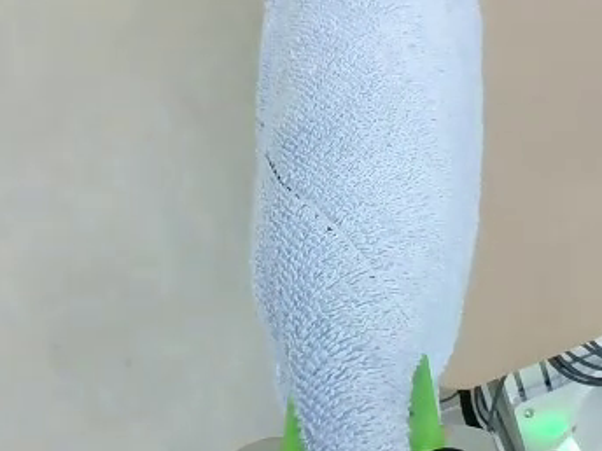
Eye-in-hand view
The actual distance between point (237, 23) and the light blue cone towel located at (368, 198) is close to 1203 mm.
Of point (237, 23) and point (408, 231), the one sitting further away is point (237, 23).
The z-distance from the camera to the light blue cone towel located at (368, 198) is 137 mm.
